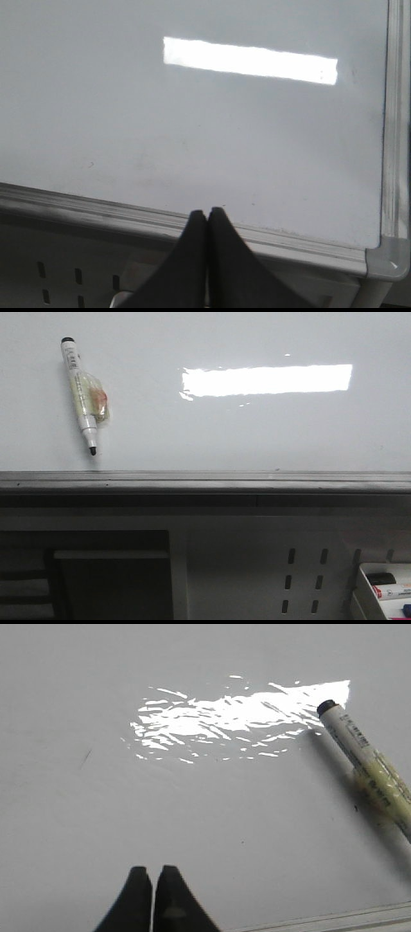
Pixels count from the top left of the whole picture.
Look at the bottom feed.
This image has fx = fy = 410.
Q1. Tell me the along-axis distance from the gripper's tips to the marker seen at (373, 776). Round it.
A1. 15 cm

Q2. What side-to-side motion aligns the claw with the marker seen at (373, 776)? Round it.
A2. 14 cm right

